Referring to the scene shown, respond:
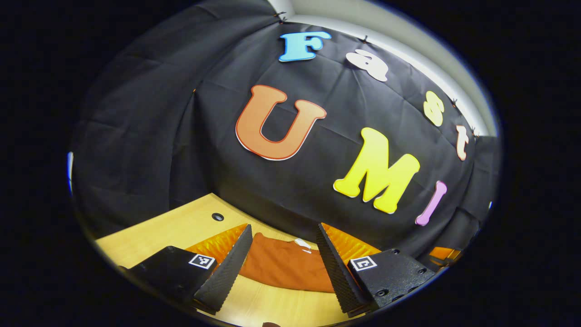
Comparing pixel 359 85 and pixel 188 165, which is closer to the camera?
pixel 359 85

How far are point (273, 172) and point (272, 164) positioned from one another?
0.033 m

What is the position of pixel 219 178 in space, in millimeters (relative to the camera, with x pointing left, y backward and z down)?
(320, -610, 54)

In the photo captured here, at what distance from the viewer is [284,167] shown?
52.6cm

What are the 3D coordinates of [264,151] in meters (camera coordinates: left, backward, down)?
(0.087, -0.523, -0.068)

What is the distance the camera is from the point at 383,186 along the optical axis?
1.623 feet

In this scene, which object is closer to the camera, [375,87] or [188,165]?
[375,87]

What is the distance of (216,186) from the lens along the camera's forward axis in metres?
0.644

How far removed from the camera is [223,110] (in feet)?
1.766

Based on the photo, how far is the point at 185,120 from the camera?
55.6 cm

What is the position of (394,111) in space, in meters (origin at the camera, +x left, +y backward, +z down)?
(-0.445, -0.444, -0.271)

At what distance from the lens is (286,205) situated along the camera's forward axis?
56.4 cm

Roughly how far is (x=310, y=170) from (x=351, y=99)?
355 millimetres

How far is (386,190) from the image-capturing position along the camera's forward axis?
0.497 m

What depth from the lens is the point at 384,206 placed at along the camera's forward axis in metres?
0.512

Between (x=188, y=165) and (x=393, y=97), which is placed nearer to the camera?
(x=393, y=97)

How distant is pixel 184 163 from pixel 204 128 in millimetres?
243

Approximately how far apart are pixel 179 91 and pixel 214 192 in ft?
2.052

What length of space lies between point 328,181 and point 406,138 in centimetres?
41.0

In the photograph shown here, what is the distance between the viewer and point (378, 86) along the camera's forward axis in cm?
43.6

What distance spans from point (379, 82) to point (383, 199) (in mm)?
576
